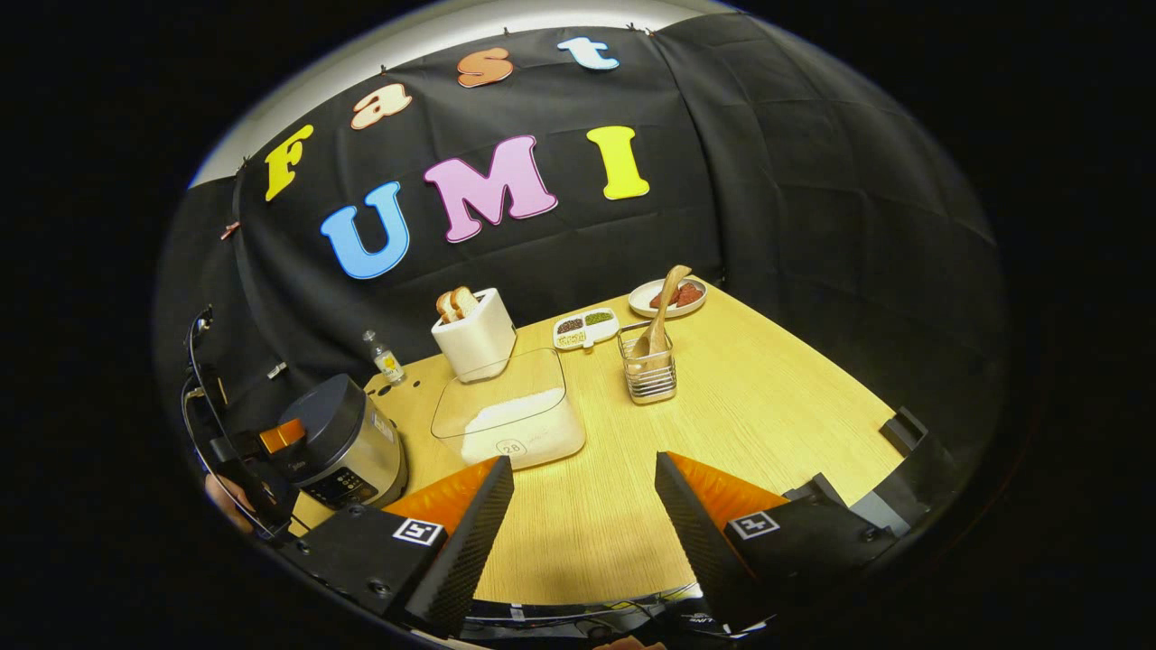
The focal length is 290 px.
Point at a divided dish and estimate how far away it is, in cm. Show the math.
Pixel: (587, 327)
Edge pixels: (553, 340), (617, 320)
Span in the image = √((617 − 553)² + (340 − 320)²) = 67 px
Real span ≈ 16.1 cm
Distance from the camera = focal length × real span / span in the image = 290 × 16.1 / 67 = 69.7 cm
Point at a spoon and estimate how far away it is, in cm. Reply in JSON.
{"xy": [664, 302], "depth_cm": 41.3}
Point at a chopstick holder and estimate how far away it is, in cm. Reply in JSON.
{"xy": [647, 365], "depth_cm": 38.8}
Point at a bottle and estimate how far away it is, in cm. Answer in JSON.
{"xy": [384, 357], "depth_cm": 66.5}
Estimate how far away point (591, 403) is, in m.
0.450
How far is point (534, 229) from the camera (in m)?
0.800
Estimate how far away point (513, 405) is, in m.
0.477
